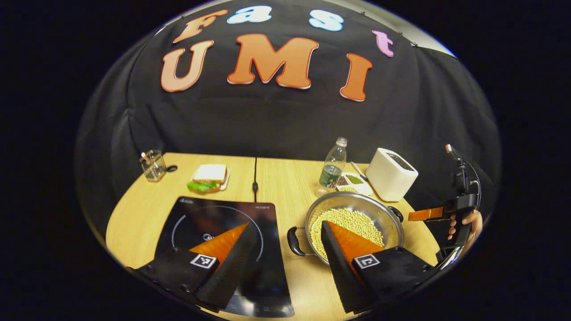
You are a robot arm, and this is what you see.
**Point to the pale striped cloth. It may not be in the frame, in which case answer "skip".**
skip

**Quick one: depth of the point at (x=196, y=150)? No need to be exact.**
63 cm.

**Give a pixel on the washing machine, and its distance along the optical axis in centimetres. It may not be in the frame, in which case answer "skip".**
skip

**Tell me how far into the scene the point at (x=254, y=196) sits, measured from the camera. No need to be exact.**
44 cm.

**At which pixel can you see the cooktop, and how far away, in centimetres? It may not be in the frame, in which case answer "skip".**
(x=204, y=224), 26 cm

